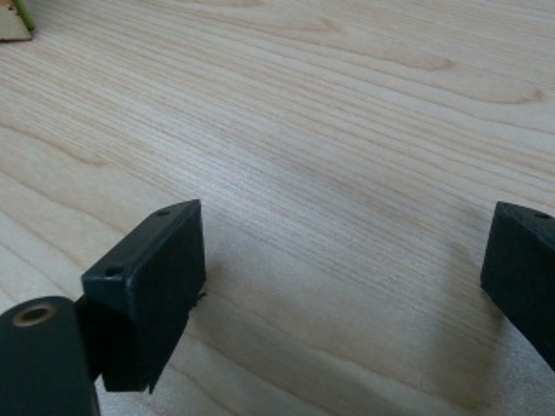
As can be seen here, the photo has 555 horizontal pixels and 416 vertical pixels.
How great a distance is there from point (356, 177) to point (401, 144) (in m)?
0.02

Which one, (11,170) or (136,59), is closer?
(11,170)

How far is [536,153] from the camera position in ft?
0.39

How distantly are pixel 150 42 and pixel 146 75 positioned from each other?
1.8 cm

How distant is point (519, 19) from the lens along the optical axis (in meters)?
0.15

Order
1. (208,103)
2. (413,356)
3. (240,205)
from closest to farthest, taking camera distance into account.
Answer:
(413,356) < (240,205) < (208,103)

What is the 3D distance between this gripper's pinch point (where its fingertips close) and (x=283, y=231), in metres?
0.02

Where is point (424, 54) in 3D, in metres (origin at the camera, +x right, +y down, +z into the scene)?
(0.057, -0.059, 0.141)

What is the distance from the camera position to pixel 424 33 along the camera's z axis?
14.6 cm

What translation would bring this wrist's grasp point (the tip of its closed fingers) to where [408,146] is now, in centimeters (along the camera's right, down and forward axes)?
(2.6, -2.9, 1.1)

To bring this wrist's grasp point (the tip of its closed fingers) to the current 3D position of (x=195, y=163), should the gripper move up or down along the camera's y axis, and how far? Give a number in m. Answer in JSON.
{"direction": "up", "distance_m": 0.023}

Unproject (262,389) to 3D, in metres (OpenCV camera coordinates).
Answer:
(-0.003, 0.045, 0.093)

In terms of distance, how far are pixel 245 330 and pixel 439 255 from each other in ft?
0.19

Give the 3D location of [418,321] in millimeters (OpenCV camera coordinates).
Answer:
(37, 30, 97)

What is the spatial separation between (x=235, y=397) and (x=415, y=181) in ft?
0.26

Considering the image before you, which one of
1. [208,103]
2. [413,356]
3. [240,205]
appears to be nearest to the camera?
[413,356]

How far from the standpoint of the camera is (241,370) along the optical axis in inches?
3.74

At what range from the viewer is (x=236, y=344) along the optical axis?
0.322ft

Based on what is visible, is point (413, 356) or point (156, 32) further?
point (156, 32)

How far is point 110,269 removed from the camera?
0.06 m

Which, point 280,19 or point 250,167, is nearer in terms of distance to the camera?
point 250,167

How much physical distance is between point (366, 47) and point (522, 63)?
0.06 m

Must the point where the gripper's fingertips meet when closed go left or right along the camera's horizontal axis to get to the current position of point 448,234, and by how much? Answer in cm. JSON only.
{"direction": "right", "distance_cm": 3.3}

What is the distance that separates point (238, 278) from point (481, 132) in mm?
93

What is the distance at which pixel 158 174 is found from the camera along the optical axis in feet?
0.41

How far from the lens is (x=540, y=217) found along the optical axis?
0.08m

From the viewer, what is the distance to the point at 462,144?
0.12 metres
